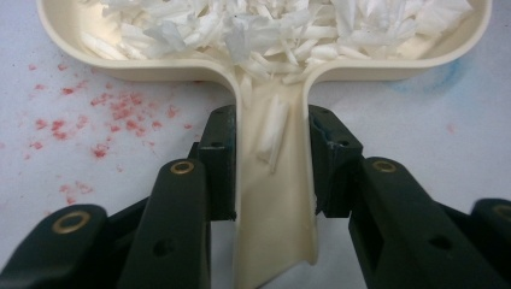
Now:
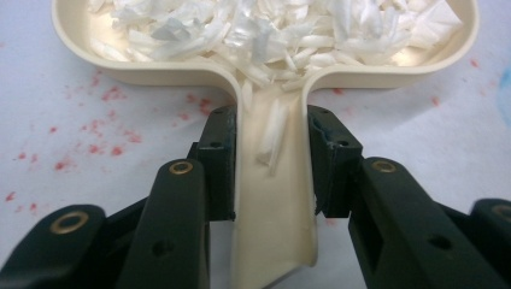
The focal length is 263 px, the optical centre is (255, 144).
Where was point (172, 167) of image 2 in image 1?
on the gripper
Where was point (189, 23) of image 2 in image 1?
moved
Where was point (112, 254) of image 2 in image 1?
on the gripper
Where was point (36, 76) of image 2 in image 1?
out of view
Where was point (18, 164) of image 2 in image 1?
out of view
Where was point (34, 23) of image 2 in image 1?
out of view
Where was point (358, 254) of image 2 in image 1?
on the gripper
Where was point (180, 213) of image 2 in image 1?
on the gripper
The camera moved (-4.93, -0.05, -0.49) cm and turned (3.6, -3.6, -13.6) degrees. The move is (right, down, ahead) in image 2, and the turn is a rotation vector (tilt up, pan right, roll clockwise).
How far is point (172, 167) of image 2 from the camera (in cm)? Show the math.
Match in image 1: it moves with the camera, so can't triangulate
Estimated depth ≈ 7.2 cm
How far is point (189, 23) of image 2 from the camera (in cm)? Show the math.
Match in image 1: it moved, so can't triangulate
Estimated depth ≈ 9.7 cm
